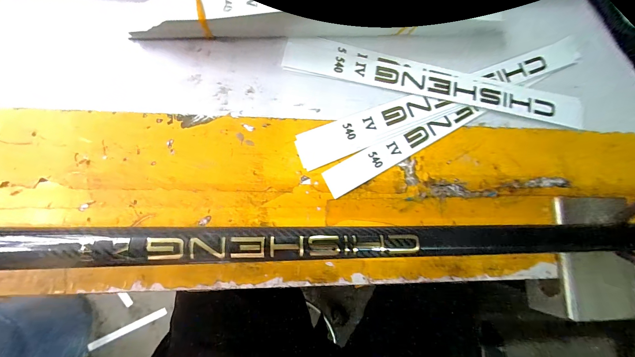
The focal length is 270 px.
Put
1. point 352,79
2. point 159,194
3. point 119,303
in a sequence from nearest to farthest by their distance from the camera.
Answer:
point 159,194
point 352,79
point 119,303

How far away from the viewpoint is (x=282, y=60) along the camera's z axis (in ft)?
0.632

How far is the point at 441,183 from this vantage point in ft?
0.637

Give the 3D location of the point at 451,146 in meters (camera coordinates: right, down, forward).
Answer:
(0.098, -0.023, 0.199)

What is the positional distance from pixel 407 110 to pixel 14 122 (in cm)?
25.6

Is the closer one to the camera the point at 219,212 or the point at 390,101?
the point at 219,212

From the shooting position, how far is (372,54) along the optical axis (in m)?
0.201

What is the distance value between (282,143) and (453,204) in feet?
0.417

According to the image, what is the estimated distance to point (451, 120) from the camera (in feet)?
0.658

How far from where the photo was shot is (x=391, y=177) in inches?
7.49

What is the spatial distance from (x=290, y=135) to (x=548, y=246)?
0.593 feet

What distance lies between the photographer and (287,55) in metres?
0.193

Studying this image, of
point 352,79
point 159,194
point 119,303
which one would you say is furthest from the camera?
point 119,303

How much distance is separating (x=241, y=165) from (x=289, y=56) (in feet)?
0.279

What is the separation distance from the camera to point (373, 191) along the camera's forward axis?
0.189 m

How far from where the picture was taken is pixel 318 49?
0.197m

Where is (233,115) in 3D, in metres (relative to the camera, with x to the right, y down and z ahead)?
(-0.057, -0.043, 0.185)

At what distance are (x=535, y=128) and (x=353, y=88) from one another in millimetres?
143

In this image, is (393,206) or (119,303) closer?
(393,206)

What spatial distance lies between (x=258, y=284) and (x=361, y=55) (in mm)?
175

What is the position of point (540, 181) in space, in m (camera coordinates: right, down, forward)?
(0.165, 0.002, 0.201)

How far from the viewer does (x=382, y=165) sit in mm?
191

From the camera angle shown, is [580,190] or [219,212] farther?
[580,190]
